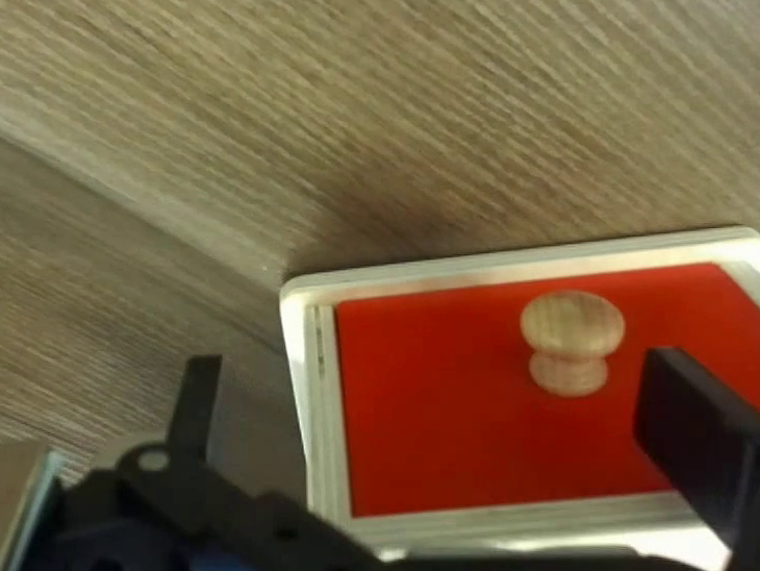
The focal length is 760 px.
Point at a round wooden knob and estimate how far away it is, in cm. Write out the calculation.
Location: (572, 323)
Endpoints: (572, 291), (572, 396)
Apparent span = 396 − 291 = 105 px
True span ≈ 2.9 cm
Depth = focal length × true span / apparent span = 760 × 2.9 / 105 = 21.0 cm
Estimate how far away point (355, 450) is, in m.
0.188
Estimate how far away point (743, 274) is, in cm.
22.7
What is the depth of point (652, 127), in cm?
22.4
